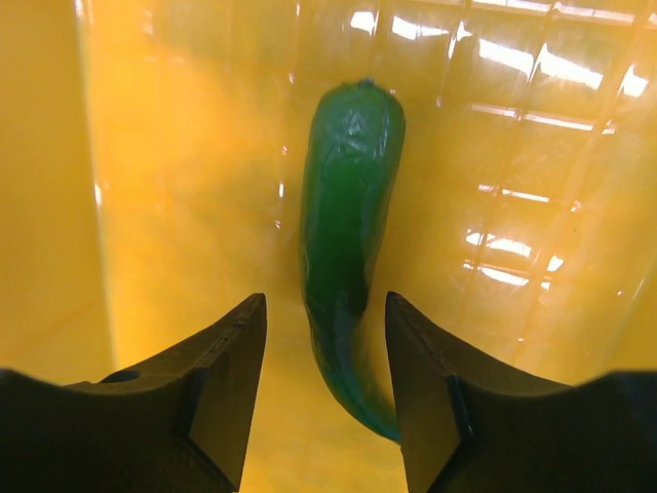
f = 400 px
Question: Straight-line distance, the point at (454,177) to the green chili at (343,205)? (in metres) A rough figure will do. Reply in plain English.
Answer: Straight-line distance, the point at (454,177) to the green chili at (343,205): 0.04 metres.

Question: Give me the range from the camera to the point at (186,155). (in metres) A rough figure will do. Answer in a sentence.
Answer: The distance between the camera and the point at (186,155) comes out to 0.16 metres.

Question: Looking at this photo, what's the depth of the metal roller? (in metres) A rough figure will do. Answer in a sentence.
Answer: I can't tell, because I don't see any metal roller.

Question: Which is the closer of the two, the point at (281,148) or the point at (111,435)? Answer in a sentence.
Answer: Between the point at (111,435) and the point at (281,148), the nearer to the camera turns out to be the point at (111,435).

